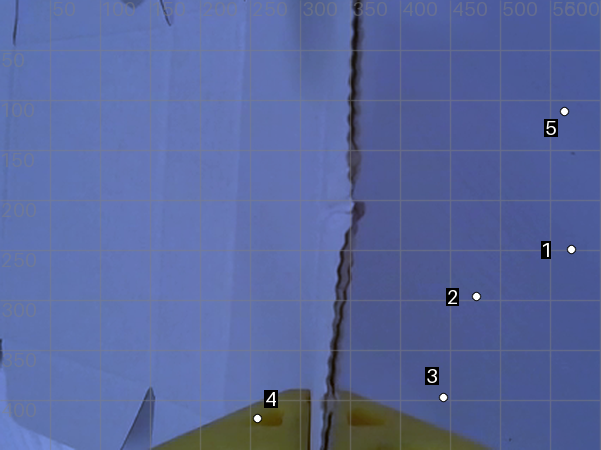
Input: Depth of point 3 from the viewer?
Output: around 9.0 inches
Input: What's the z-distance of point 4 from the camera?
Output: around 3.2 inches
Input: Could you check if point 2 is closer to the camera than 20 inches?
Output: yes
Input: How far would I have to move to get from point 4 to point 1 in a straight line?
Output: around 8.1 inches
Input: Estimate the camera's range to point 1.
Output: around 9.5 inches
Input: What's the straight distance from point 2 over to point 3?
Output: around 1.8 inches
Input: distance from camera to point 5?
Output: around 10.5 inches
